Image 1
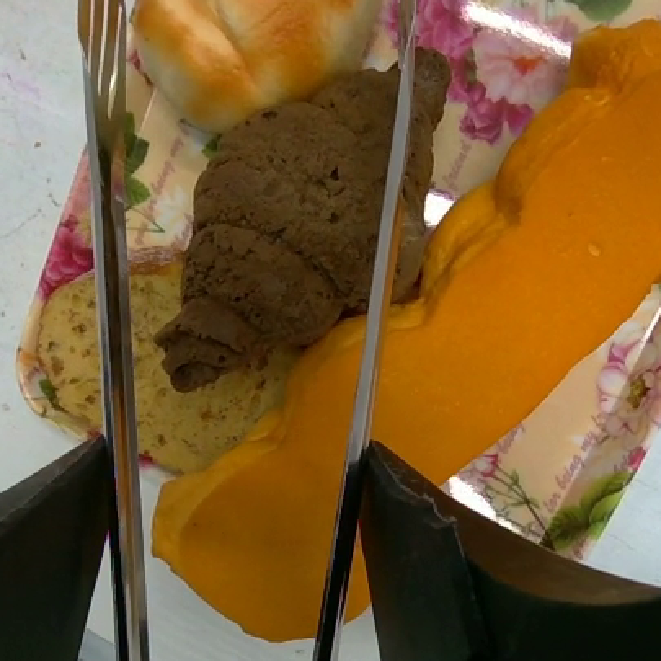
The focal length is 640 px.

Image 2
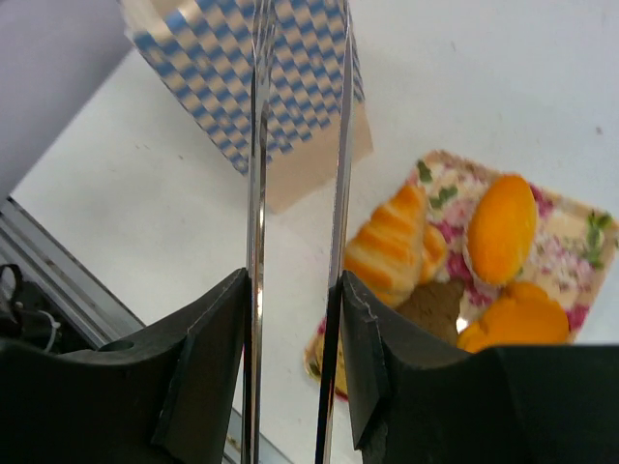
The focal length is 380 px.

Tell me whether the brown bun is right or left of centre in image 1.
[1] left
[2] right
1
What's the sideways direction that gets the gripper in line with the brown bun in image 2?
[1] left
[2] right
2
